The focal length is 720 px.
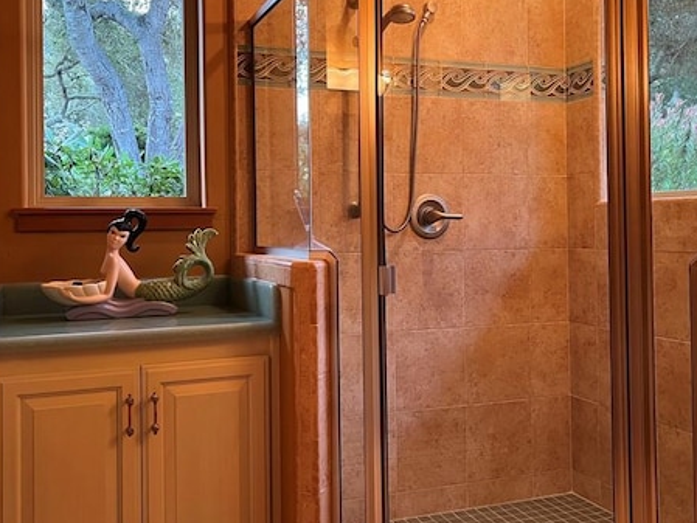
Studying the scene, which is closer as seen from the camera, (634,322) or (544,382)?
(634,322)

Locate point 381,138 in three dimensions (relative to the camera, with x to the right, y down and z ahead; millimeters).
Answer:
(91, -344, 2001)

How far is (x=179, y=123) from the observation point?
2400mm

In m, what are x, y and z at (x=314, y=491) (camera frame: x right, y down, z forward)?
(-0.09, 0.59, 1.88)

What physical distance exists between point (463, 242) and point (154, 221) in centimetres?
100

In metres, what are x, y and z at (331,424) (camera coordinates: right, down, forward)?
(-0.05, 0.43, 1.95)

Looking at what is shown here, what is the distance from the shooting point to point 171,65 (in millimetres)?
2390

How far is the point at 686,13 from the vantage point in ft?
5.97

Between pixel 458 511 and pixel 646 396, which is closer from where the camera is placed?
pixel 646 396

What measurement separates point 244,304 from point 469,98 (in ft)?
3.23

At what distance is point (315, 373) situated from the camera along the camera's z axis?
188 cm

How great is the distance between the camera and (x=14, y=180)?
6.99ft

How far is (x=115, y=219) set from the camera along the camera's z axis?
7.34 ft

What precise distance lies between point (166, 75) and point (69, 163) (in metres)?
0.44

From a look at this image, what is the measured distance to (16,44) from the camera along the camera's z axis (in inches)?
83.6

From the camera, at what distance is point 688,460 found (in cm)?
167

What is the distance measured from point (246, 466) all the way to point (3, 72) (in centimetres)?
136

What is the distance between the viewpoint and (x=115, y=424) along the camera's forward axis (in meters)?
1.79

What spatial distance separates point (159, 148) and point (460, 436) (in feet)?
4.52

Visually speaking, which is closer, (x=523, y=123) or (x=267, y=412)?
(x=267, y=412)

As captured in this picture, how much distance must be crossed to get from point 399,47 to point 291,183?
1.71 feet
